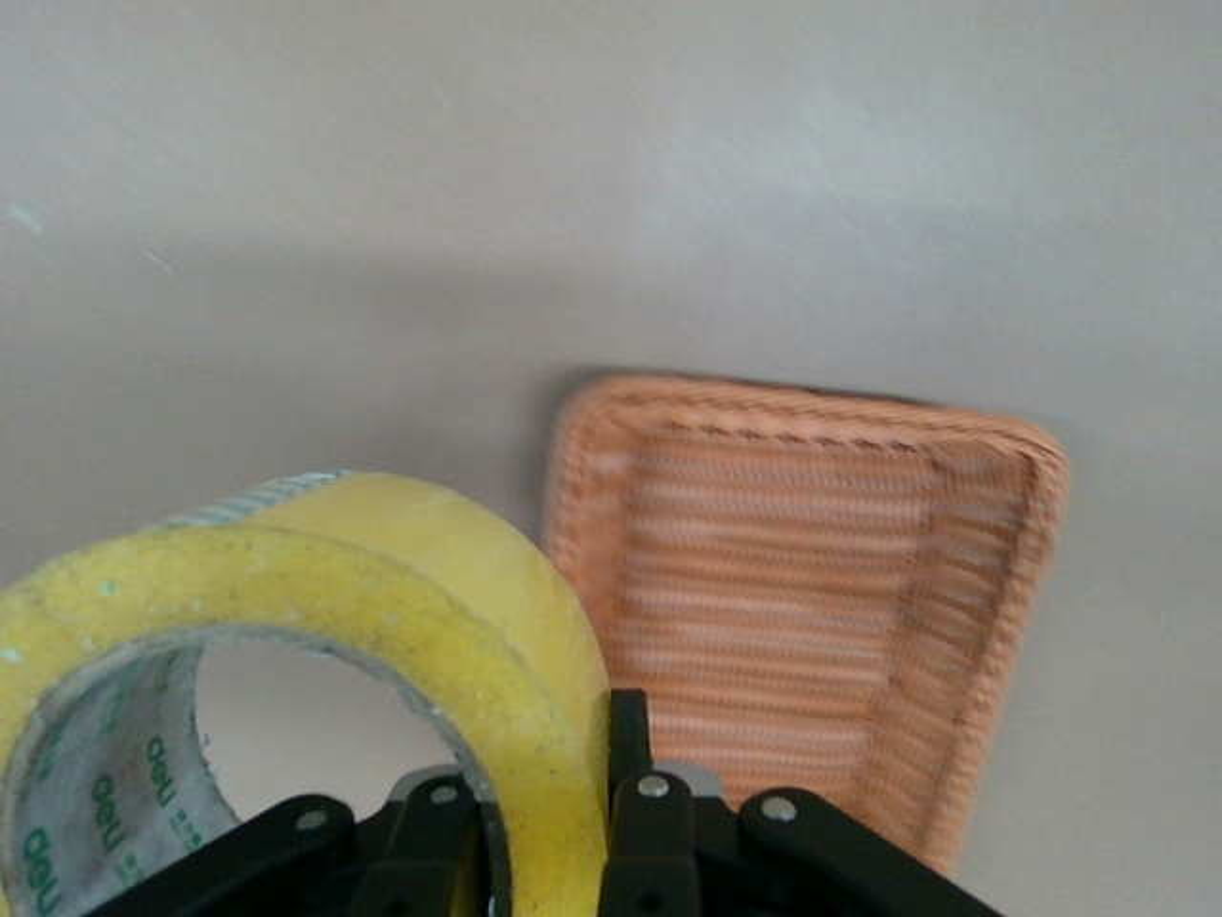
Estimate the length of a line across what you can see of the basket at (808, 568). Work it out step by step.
Physical span ≈ 24.8 cm
Edge pixels: (548, 511), (1014, 656)
Apparent span = √((1014 - 548)² + (656 - 511)²) = 488 px
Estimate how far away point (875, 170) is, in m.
0.37
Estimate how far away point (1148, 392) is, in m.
0.40
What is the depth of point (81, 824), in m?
0.12
